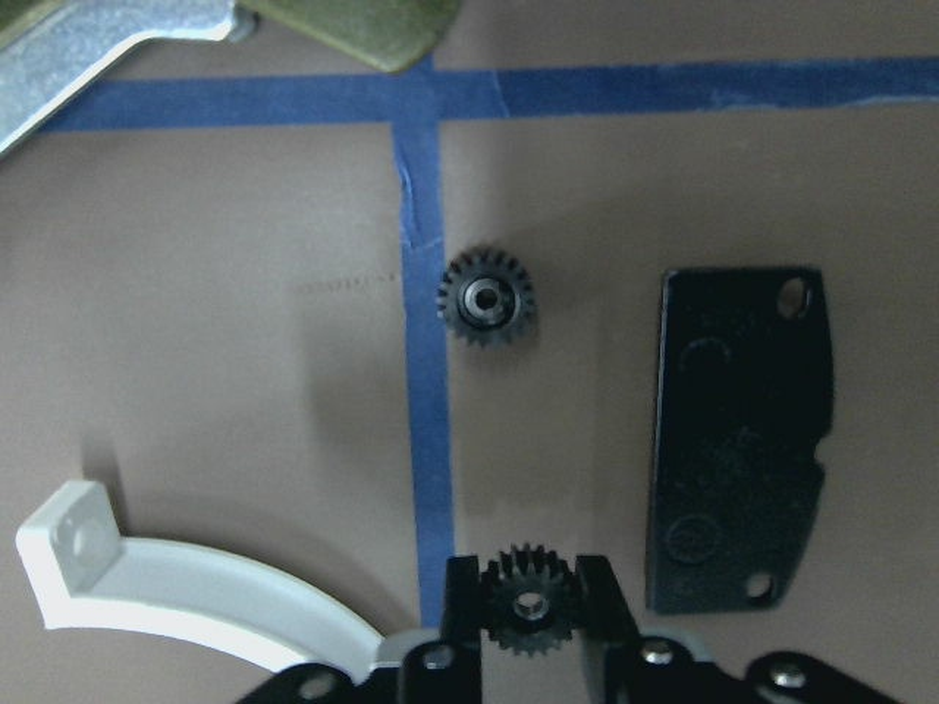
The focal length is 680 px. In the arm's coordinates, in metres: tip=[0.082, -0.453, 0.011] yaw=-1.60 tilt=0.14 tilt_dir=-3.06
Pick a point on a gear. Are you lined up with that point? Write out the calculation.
Gear: at (484, 294)
Where the gripper would land: (519, 551)
Error right in the picture ≈ -0.008 m
Error up in the picture ≈ 0.071 m
Picture right, in the arm's axes = (cos(yaw), sin(yaw)) = (cos(-1.60), sin(-1.60)) = (-0.029, -1.000)
Picture up, in the arm's axes = (-sin(yaw), cos(yaw)) = (1.000, -0.029)
Move = error right × picture right + error up × picture up = -0.008 × (-0.029, -1.000) + 0.071 × (1.000, -0.029) = (0.071, 0.006) m
Goal = tip + move = (0.082, -0.453) + (0.071, 0.006) = (0.153, -0.447) m
Distance to move = √(0.071² + 0.006²) = 0.071 m
Lined up (within 0.02 m)? 0.071 ≥ 0.02, so no
